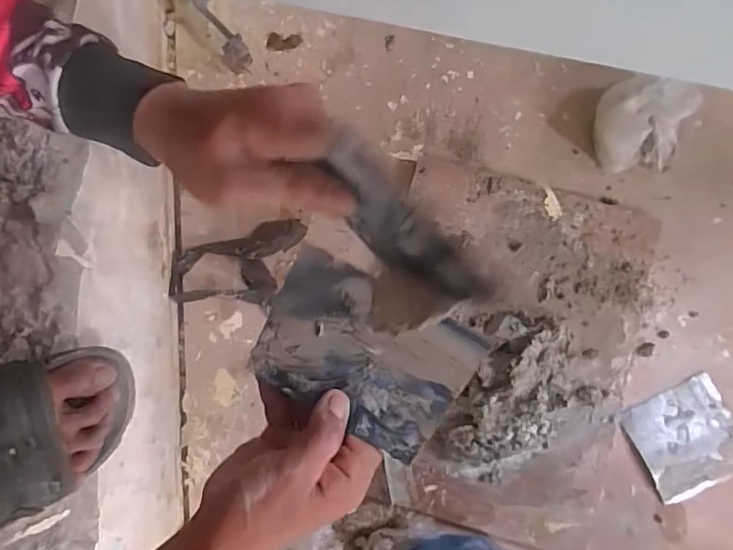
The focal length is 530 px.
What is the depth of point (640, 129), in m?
0.723
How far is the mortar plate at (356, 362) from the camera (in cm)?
35.2
